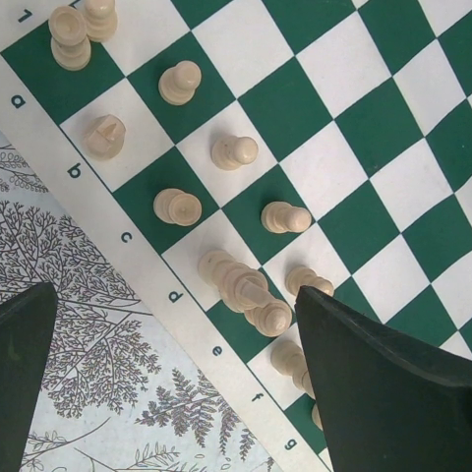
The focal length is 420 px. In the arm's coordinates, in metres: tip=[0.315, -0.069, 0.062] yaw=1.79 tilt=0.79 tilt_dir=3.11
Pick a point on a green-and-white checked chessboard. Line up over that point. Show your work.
Green-and-white checked chessboard: at (409, 102)
Spot straight below the gripper: (152, 268)
Error right in the image ≈ 0.136 m
Error up in the image ≈ 0.082 m
Image right, in the arm's axes = (cos(yaw), sin(yaw)) = (cos(1.79), sin(1.79)) = (-0.217, 0.976)
Image up, in the arm's axes = (-sin(yaw), cos(yaw)) = (-0.976, -0.217)
Move = error right × image right + error up × image up = 0.136 × (-0.217, 0.976) + 0.082 × (-0.976, -0.217) = (-0.110, 0.115) m
Target = tip + move = (0.315, -0.069) + (-0.110, 0.115) = (0.205, 0.046) m
Length of the move = √((-0.110)² + 0.115²) = 0.159 m
Lined up already (within 0.02 m)? 0.159 ≥ 0.02, so no
